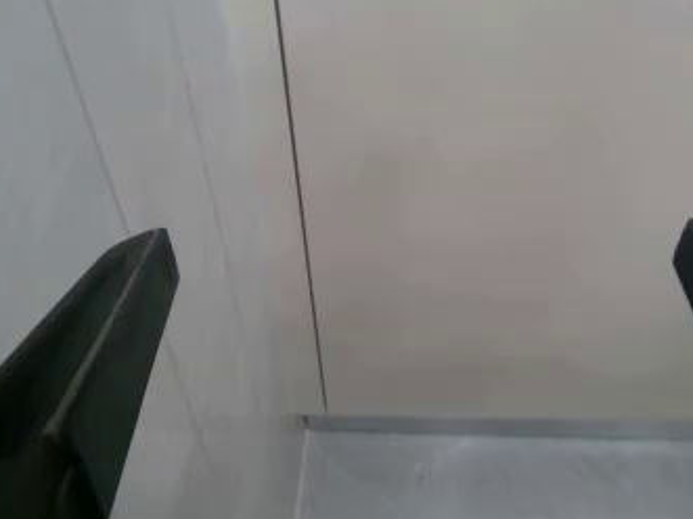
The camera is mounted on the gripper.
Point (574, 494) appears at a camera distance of 0.73m.
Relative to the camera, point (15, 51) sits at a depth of 0.20m.
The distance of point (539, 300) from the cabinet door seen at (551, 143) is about 0.16m.
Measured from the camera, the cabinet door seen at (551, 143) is 0.48m away.
